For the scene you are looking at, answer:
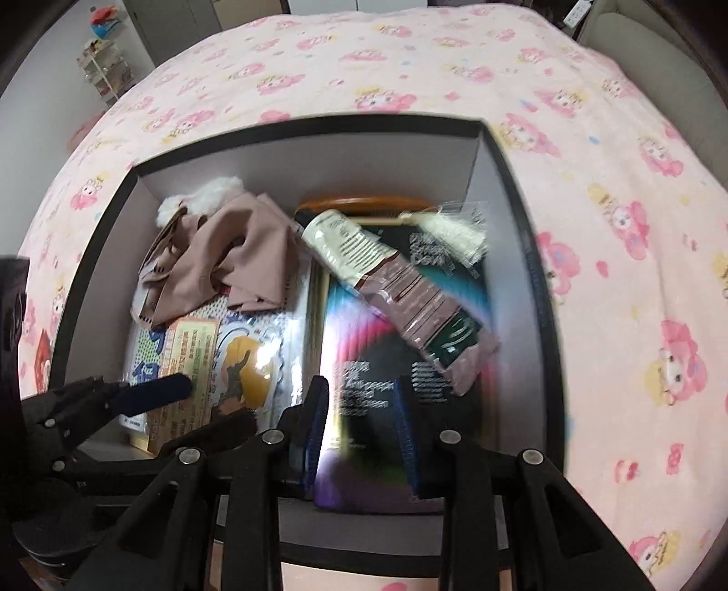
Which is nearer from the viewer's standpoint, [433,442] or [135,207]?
[433,442]

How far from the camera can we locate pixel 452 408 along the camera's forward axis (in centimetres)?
13.9

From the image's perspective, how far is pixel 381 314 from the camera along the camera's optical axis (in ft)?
0.48

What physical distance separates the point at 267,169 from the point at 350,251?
0.325ft

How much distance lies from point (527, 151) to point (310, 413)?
32.4cm

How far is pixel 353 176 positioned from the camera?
0.19 metres

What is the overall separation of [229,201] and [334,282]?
0.322 feet

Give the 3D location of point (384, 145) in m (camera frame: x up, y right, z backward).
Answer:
(0.111, 0.016, -0.164)

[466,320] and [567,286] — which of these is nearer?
[466,320]

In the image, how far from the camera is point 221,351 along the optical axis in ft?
0.54

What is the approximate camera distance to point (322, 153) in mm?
171

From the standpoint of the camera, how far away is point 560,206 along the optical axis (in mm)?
205

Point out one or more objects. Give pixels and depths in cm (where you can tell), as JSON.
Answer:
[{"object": "screen-protector pack", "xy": [377, 346], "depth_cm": 15.5}, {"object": "pink cartoon-print bedsheet", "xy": [409, 59]}, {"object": "box", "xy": [318, 122], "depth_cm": 15.0}, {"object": "shelf", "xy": [104, 68]}, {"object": "tube", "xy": [400, 287], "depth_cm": 14.3}]

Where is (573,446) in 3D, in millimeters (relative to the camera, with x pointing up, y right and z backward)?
(-95, 149, -136)

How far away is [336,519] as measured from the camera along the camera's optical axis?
0.389 feet

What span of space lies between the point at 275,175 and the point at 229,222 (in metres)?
0.06

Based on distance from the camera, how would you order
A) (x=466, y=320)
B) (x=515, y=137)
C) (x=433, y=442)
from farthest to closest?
1. (x=515, y=137)
2. (x=466, y=320)
3. (x=433, y=442)

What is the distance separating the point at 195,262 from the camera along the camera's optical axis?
0.16 meters
